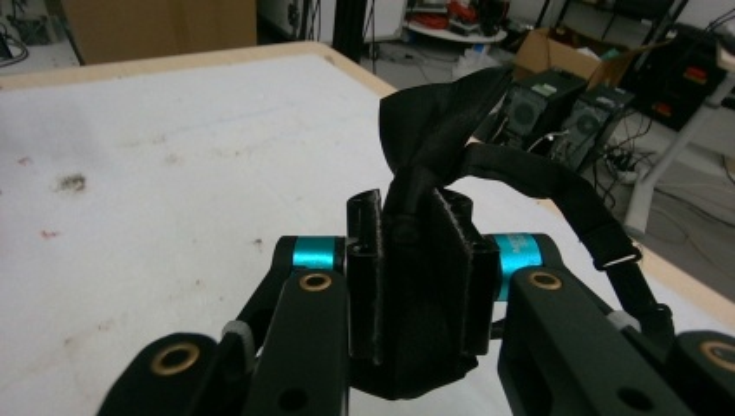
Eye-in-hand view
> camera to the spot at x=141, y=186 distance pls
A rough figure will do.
Looks like 30 centimeters.
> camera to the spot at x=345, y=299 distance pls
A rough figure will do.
Looks like 6 centimeters.
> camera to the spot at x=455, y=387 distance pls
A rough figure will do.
Looks like 22 centimeters.
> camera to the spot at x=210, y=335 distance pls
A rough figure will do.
Looks like 22 centimeters.
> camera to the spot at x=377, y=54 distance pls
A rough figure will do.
Looks like 245 centimeters.
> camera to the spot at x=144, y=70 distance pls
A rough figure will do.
Looks like 48 centimeters.
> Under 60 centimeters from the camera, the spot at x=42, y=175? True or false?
True
